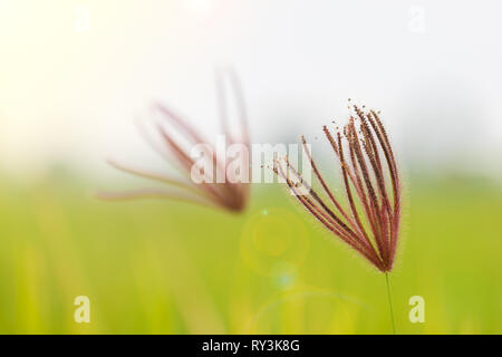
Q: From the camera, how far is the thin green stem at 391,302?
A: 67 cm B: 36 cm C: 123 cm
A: B
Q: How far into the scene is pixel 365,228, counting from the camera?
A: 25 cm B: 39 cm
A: B
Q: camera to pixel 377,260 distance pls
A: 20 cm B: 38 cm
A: B
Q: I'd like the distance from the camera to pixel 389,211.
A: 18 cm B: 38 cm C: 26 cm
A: B
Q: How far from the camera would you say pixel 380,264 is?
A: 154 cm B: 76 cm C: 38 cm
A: C
